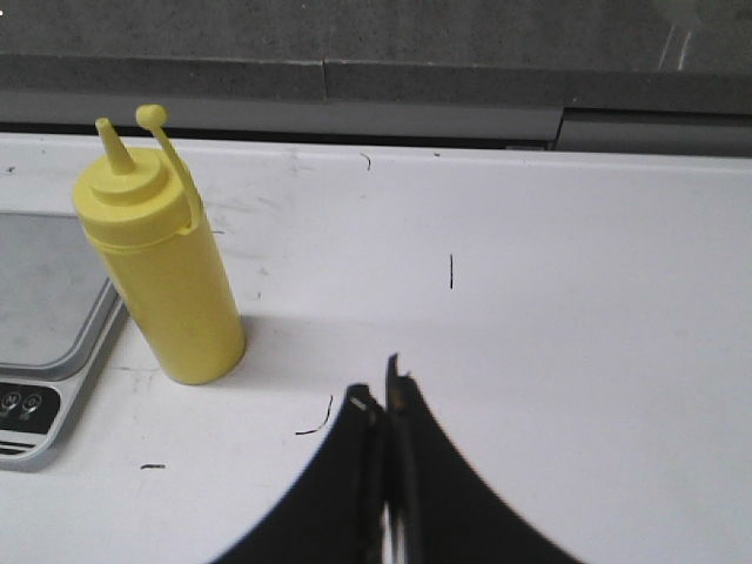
Counting only the direction the gripper points, the scale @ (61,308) is ahead of the jaw tips by 10.8 inches.
Relative to the gripper's fingertips, the bottle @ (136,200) is positioned 4.8 inches to the left, 0.0 inches up and 7.3 inches forward.
In the left-right direction, the scale is displaced from the claw by 8.8 inches to the left.
